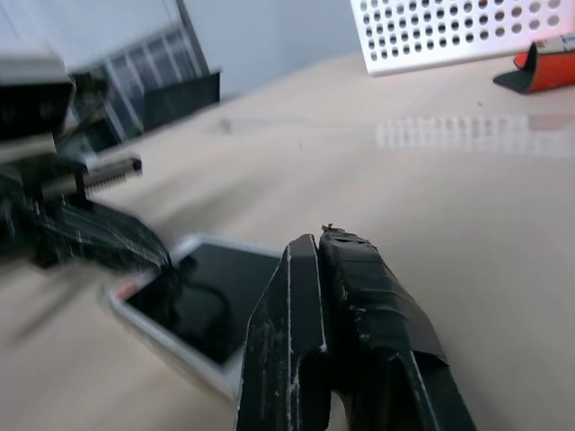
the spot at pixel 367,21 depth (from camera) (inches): 15.6
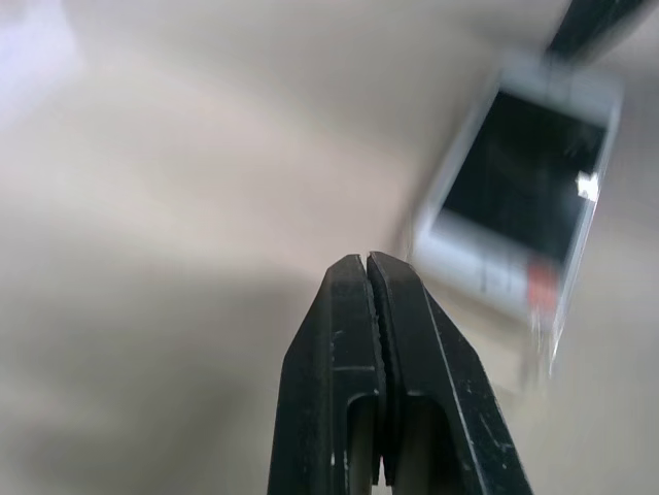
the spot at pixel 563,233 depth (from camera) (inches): 6.4
